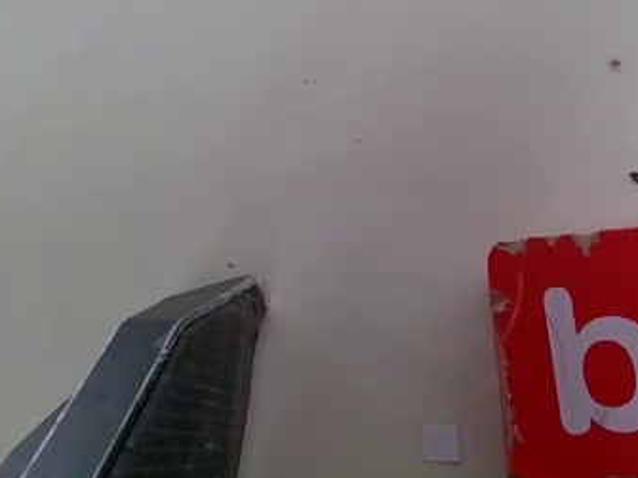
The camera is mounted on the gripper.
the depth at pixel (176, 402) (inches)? 2.9in
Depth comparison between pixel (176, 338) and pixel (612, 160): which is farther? pixel (612, 160)
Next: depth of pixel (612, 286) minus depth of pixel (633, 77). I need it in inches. -1.3in
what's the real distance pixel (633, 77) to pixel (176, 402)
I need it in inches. 3.7in
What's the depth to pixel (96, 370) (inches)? 2.9in
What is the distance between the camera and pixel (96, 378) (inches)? 2.8in
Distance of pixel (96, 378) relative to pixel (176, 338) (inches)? 0.3in
